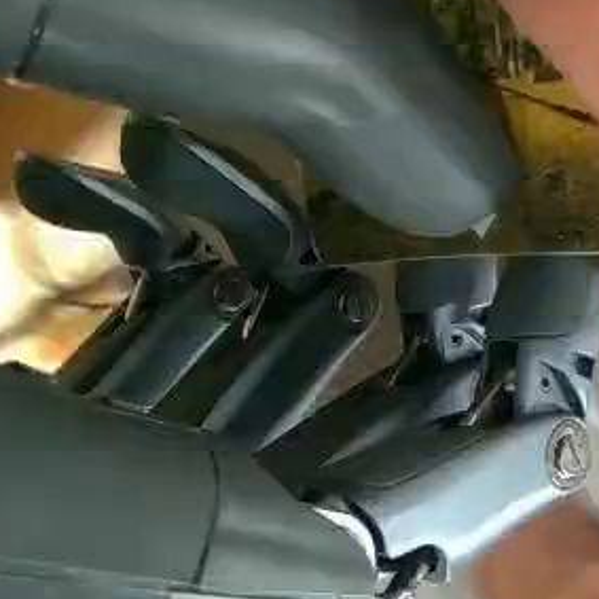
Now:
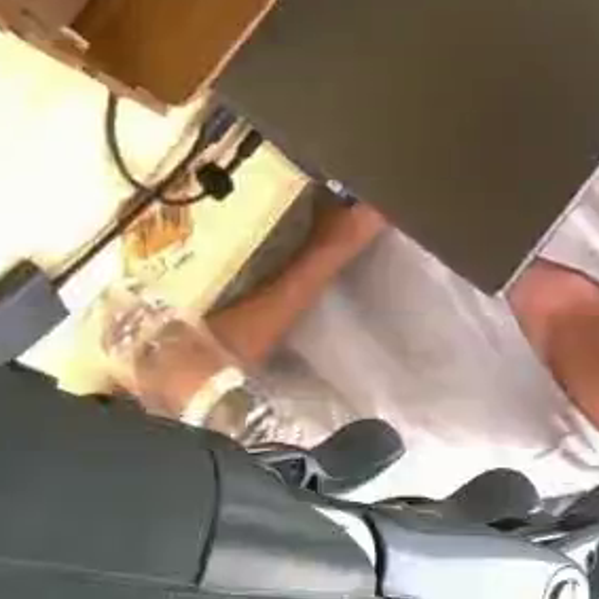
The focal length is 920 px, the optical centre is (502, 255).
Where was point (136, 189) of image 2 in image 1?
[55, 290]
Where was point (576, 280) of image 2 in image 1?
hidden
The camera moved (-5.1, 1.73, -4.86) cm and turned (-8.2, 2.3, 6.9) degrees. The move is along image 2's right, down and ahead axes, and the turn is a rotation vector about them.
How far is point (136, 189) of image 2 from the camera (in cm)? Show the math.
Match in image 1: (55, 290)
Lens distortion: small
With the camera's turn undone = (55, 290) rotated by (8.2, -2.3, -6.9) degrees = (8, 215)
Parallax in x = 8 - 136 = -128 px
Pixels from centre = 8 - 502 = -494 px
Depth = (focal length * move right - pixels from centre * move ahead) / parallax = (920 * (-5.1) - (-494) * (-4.86)) / (-128) = (-4692 - 2400.84) / (-128) = -7092.84 / (-128) = 55.4 cm
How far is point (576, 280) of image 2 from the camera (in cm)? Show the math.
Match in image 1: hidden, so can't triangulate
Estimated depth ≈ 77.7 cm
